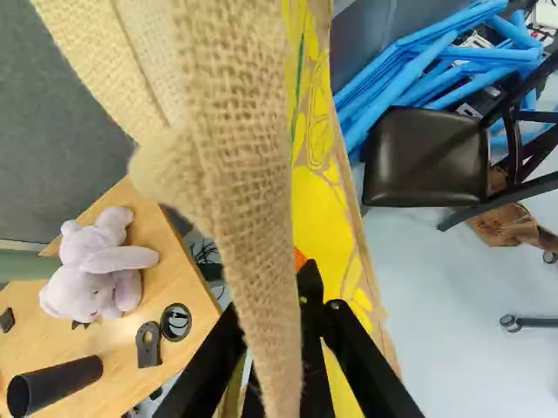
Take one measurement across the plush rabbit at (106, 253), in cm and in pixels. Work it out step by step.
Physical span ~ 30.9 cm
Endpoints: (83, 322), (122, 206)
Span in the image = sqrt((122 - 83)**2 + (322 - 206)**2) = 122 px
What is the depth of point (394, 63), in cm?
112.7
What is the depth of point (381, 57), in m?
1.091
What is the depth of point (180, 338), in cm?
53.3
